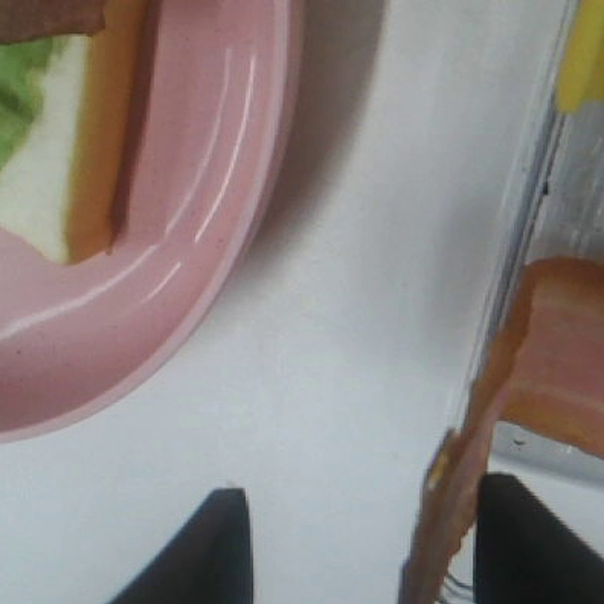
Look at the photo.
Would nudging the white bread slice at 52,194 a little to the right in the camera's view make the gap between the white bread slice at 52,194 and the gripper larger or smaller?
Smaller.
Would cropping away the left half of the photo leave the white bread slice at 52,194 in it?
No.
